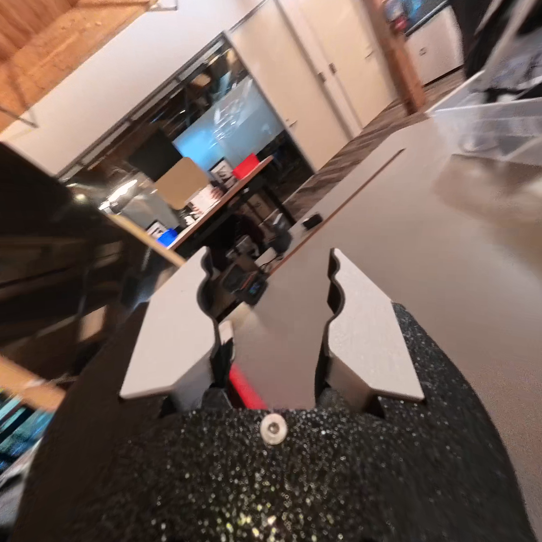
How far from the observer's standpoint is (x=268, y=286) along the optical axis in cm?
58.6

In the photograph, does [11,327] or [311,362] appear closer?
[311,362]

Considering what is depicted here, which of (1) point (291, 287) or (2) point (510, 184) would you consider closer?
(2) point (510, 184)

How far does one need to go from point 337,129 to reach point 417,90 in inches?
55.60

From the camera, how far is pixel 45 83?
2751 millimetres

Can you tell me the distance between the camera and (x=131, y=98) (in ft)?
10.20

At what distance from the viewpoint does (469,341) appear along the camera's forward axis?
0.736 ft

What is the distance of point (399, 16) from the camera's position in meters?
2.54

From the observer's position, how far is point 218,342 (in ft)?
0.24

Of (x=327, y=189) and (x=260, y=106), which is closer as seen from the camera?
(x=327, y=189)

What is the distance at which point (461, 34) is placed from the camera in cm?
142.6

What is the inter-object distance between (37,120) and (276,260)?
4.13 meters

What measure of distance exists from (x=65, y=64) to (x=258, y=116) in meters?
2.48

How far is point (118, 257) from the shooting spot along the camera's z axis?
0.48 metres

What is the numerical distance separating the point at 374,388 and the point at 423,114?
3860mm

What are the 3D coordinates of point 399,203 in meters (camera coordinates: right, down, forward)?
(0.268, -0.141, 0.474)

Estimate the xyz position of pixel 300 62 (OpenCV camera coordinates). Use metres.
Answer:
(0.478, -3.370, 3.681)
